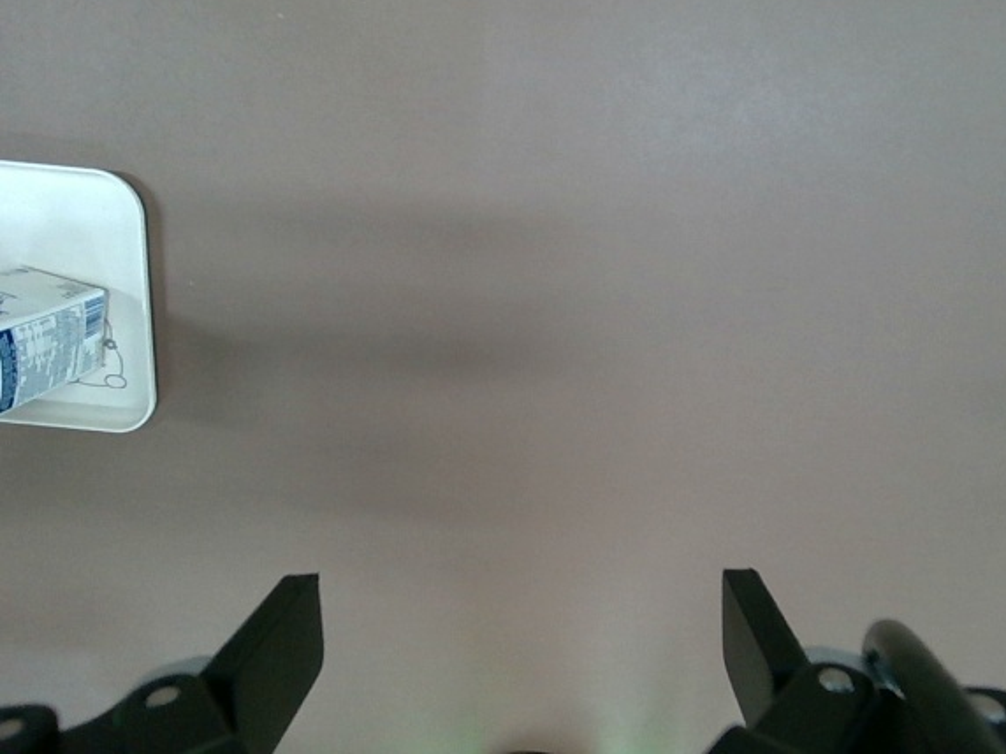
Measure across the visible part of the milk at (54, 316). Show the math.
Real span ≈ 9.3 cm
Edge pixels: (54, 275), (54, 391)
Apparent span = 391 - 275 = 116 px
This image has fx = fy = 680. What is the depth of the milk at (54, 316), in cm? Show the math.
Depth = focal length * real span / apparent span = 680 * 9.3 / 116 = 54.5 cm
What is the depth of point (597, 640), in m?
0.63
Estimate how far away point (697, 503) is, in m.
0.59
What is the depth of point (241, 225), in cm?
53.6
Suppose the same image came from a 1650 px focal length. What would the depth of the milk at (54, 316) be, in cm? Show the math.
Depth = focal length * real span / apparent span = 1650 * 9.3 / 116 = 132.3 cm
